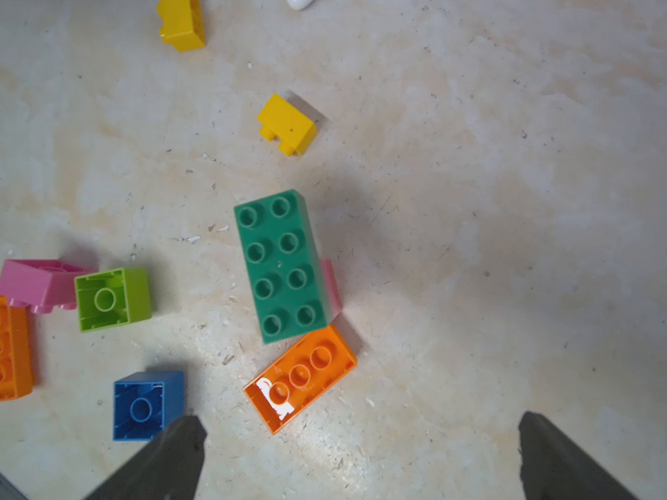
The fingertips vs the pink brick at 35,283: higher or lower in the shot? lower
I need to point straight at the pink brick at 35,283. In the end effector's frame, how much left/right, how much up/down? 19.0 centimeters left, 2.2 centimeters down
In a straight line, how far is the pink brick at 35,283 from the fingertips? 21.4 centimeters
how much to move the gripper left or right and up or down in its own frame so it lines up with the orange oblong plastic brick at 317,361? 2.8 centimeters left, 6.4 centimeters down
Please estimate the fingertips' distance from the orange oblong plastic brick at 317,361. 10.7 centimeters
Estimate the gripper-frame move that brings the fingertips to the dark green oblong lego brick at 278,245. 4.1 centimeters left, 1.3 centimeters up, 7.6 centimeters forward
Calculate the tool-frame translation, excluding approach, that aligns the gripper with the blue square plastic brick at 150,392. 13.0 centimeters left, 8.3 centimeters down
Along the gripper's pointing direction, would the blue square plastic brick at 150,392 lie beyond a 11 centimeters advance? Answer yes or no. no
